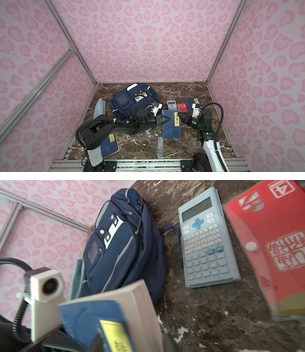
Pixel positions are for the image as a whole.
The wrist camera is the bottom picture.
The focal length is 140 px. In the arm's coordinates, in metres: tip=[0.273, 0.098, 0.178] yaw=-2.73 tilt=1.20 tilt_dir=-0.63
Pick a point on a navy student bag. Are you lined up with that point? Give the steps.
Navy student bag: at (123, 248)
Spot straight below the gripper: (234, 326)
Error right in the image ~ -0.195 m
Error up in the image ~ 0.171 m
Image right, in the arm's axes = (cos(yaw), sin(yaw)) = (cos(-2.73), sin(-2.73)) = (-0.916, -0.400)
Image up, in the arm's axes = (-sin(yaw), cos(yaw)) = (0.400, -0.916)
Move = error right * image right + error up * image up = -0.195 * (-0.916, -0.400) + 0.171 * (0.400, -0.916) = (0.247, -0.079) m
Goal = tip + move = (0.273, 0.098) + (0.247, -0.079) = (0.520, 0.019) m
Length of the move = sqrt(0.247**2 + (-0.079)**2) = 0.259 m
Lined up (within 0.02 m)? 0.259 >= 0.02, so no
